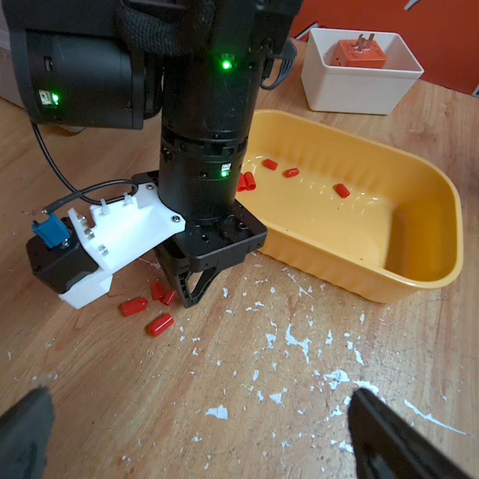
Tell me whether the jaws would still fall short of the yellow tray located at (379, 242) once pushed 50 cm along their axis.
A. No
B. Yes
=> A
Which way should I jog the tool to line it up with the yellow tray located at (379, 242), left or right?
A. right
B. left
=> A
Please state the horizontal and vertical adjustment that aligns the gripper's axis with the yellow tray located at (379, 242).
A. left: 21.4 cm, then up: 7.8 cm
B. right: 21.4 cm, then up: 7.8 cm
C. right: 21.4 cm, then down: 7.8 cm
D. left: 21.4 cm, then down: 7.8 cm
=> C
